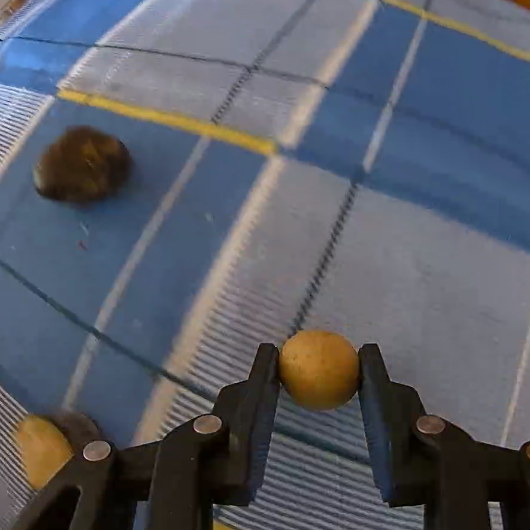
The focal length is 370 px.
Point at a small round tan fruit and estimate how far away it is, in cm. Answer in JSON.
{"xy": [320, 369], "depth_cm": 10.6}
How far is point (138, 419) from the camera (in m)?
0.121
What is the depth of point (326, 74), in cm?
18.4
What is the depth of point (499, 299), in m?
0.142
